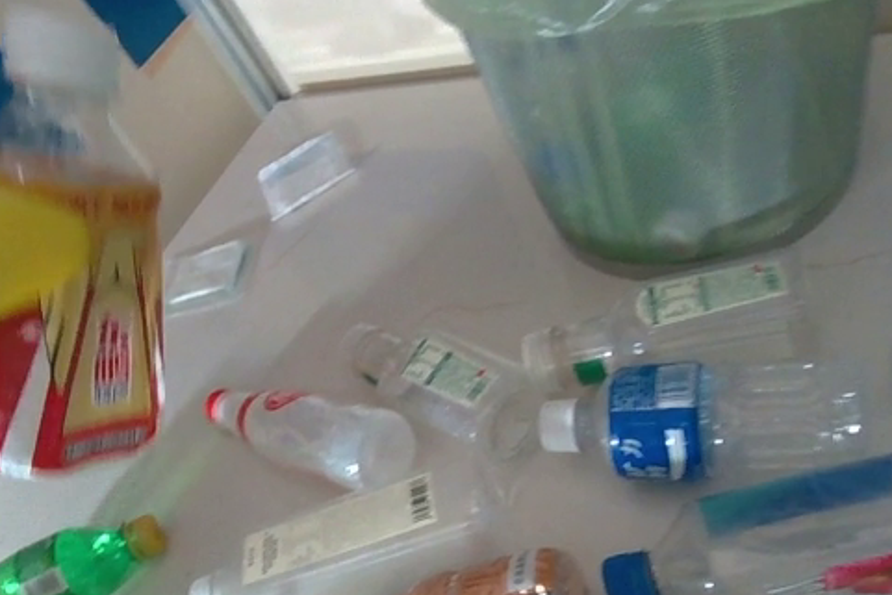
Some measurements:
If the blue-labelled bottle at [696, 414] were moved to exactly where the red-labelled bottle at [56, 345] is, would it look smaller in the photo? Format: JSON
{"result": "no"}
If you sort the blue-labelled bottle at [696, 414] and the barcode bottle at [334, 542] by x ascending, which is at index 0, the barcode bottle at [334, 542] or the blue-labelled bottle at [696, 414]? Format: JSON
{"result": "the barcode bottle"}
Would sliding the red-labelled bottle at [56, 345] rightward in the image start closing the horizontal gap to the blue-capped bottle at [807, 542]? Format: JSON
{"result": "yes"}
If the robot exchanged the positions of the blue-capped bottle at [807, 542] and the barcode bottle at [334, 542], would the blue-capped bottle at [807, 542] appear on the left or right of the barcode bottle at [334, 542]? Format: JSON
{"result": "left"}
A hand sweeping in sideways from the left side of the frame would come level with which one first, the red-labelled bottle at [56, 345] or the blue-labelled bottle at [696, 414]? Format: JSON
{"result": "the red-labelled bottle"}
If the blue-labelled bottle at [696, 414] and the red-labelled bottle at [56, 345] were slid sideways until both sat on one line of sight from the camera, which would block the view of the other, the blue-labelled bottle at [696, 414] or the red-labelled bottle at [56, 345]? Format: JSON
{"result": "the red-labelled bottle"}
